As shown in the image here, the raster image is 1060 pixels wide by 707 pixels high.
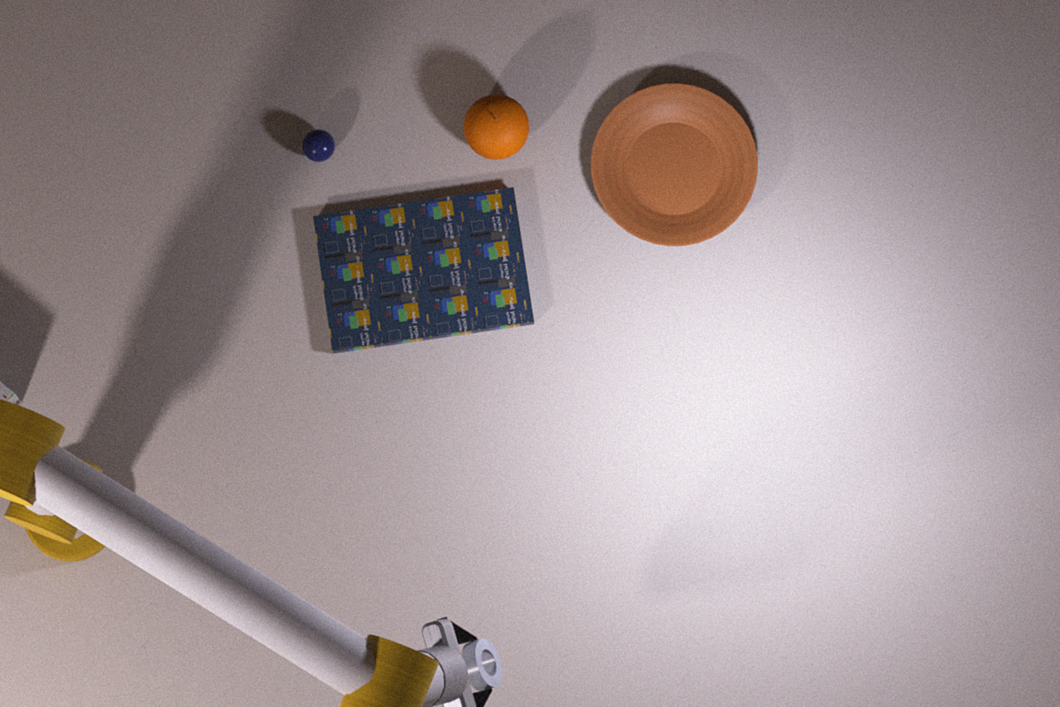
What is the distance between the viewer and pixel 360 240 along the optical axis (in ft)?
15.275

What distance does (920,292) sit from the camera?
4.664 metres

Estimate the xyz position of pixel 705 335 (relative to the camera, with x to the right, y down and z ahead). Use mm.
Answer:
(210, -21, 4654)

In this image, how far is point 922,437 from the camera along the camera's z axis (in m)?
4.632

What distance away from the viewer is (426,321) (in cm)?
463.8

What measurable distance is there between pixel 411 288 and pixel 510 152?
0.660 ft

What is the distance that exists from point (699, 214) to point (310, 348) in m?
0.496

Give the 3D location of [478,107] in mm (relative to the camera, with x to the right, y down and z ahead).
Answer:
(-62, -295, 4639)

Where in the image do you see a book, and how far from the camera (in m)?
(423, 270), 4.649 m

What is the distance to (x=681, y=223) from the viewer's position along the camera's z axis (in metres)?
4.669

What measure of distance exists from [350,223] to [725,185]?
45.4 centimetres

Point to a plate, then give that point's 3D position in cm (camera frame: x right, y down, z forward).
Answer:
(674, 165), at (17.5, -22.8, 468.8)

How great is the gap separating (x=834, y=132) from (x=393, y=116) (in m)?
0.534

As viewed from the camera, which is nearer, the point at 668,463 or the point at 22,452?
the point at 22,452

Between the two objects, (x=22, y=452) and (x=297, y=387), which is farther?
(x=297, y=387)

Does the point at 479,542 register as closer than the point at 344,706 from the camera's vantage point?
No

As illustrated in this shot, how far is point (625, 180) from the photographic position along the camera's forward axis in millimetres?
4683

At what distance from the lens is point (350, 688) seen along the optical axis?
4.201 m

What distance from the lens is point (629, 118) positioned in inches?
184.54
